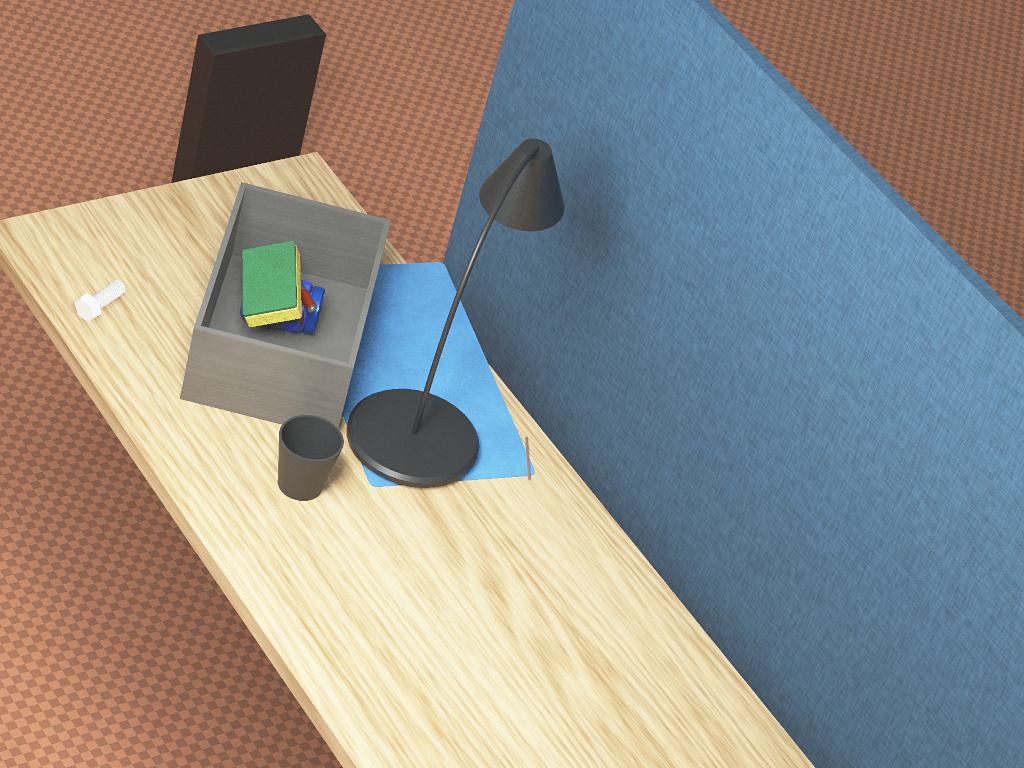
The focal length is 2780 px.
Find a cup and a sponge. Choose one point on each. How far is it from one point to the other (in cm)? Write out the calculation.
Cup: pixel (307, 455), depth ≈ 340.6 cm
Sponge: pixel (271, 284), depth ≈ 350.3 cm
Gap across the image ≈ 21.9 cm
Depth gap = 350.3 - 340.6 = 9.7 cm
Total distance = √(gap across the image² + depth gap²) = √(21.9² + 9.7²) = 24.0 cm
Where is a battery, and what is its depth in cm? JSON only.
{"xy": [307, 299], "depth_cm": 352.5}
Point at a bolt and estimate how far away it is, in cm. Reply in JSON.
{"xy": [98, 300], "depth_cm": 353.0}
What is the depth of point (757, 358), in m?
3.65
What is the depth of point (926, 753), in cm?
354.2
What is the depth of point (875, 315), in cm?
342.6
